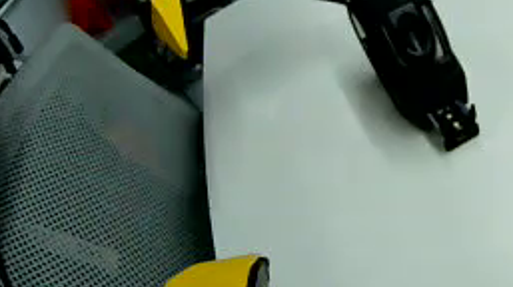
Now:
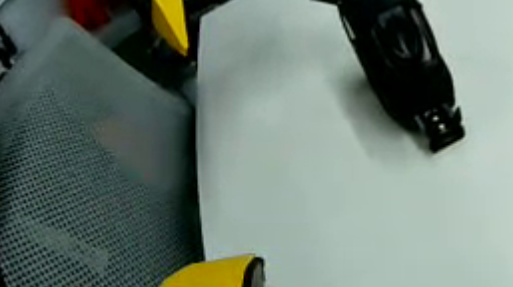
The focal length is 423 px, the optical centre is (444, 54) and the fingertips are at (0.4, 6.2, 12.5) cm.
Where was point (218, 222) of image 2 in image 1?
[225, 221]
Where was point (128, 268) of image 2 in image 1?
[139, 268]
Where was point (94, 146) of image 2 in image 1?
[100, 151]
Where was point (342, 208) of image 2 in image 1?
[354, 208]
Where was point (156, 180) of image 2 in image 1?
[163, 182]
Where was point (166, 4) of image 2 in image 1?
[165, 9]
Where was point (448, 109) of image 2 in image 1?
[461, 106]
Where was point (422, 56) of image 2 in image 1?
[434, 54]
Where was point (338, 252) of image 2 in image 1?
[351, 252]
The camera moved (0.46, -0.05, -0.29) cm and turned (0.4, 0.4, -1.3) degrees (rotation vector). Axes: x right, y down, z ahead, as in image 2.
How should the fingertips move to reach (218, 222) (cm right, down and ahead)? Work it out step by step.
Same point in image 1: (225, 221)
Lens distortion: too large to triangulate
Depth ≈ 22.6 cm
Right of the camera ≈ -14.4 cm
Down from the camera ≈ 10.7 cm
Offset = (right, down, depth) - fingertips = (-14.4, 10.7, 22.6) - (0.4, 6.2, 12.5) = (-14.8, 4.5, 10.1) cm
Would closing now pinch that exact spot? no
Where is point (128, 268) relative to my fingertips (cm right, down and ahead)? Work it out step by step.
Same point in image 1: (139, 268)
Lens distortion: too large to triangulate
Depth ≈ 17.5 cm
Right of the camera ≈ -18.8 cm
Down from the camera ≈ 12.7 cm
Offset = (right, down, depth) - fingertips = (-18.8, 12.7, 17.5) - (0.4, 6.2, 12.5) = (-19.2, 6.5, 5.0) cm
Would closing now pinch that exact spot? no
